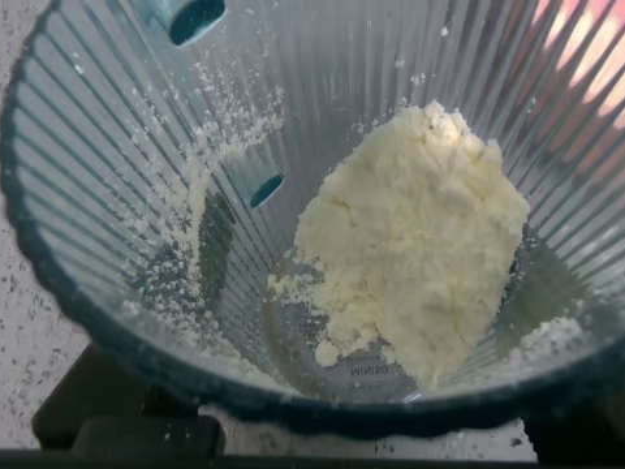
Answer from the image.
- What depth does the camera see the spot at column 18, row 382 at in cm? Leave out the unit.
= 19.1
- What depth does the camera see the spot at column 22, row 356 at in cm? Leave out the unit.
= 19.4
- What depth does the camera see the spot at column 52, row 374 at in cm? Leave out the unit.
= 19.0
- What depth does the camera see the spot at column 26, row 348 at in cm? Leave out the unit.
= 19.5
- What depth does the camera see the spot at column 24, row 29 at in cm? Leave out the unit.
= 25.1
